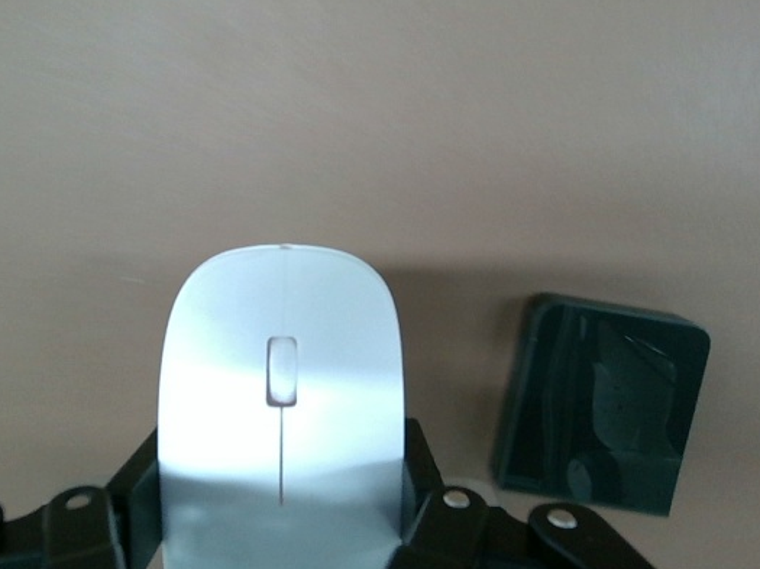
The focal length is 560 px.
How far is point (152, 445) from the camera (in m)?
0.14
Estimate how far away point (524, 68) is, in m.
0.23
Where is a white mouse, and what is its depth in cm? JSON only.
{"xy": [281, 401], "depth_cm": 12.6}
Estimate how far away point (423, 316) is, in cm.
24.0
